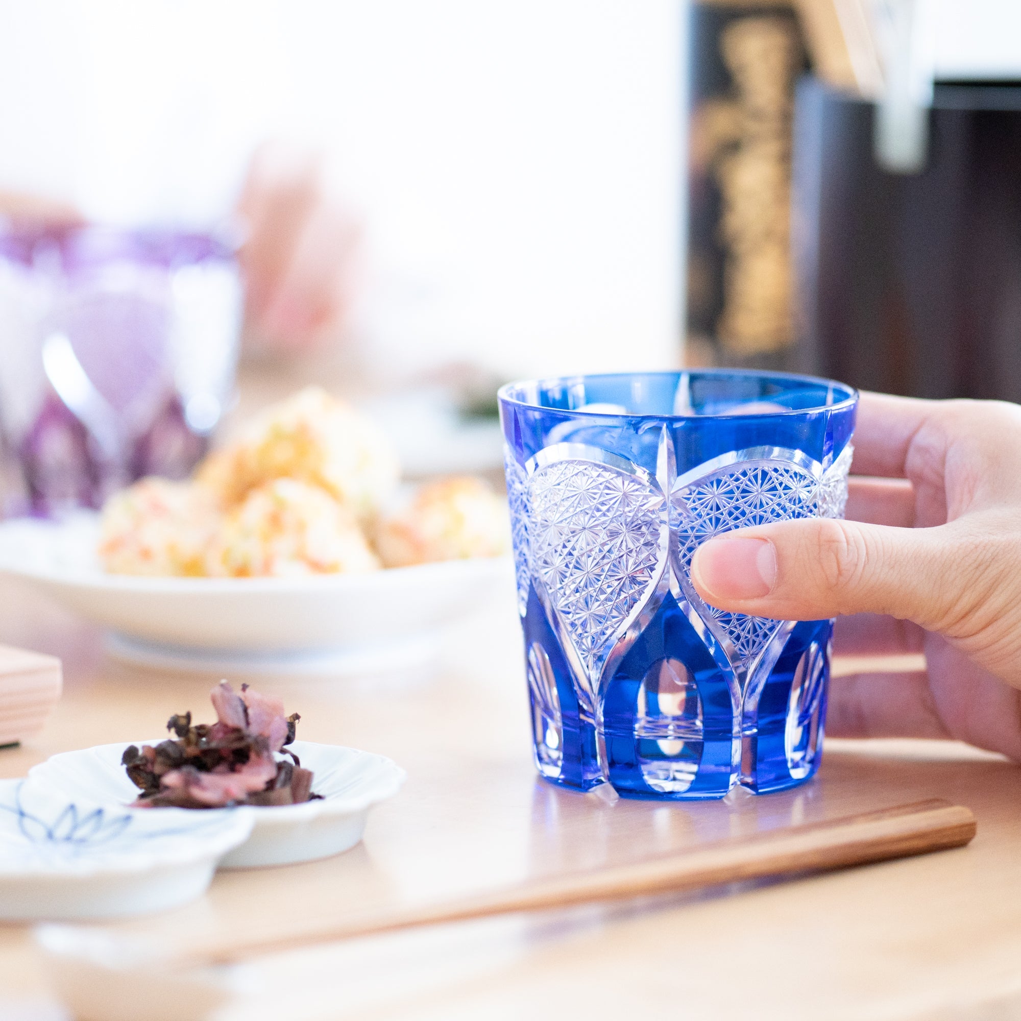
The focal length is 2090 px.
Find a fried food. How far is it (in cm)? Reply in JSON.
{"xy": [309, 454], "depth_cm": 66.3}
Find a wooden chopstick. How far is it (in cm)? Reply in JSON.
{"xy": [651, 873], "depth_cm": 41.6}
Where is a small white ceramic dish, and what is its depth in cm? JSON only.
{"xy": [270, 824], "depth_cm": 43.3}
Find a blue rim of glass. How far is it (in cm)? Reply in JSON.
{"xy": [582, 378], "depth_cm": 51.1}
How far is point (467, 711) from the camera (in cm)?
57.7
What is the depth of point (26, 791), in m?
0.436
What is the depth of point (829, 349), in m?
0.859
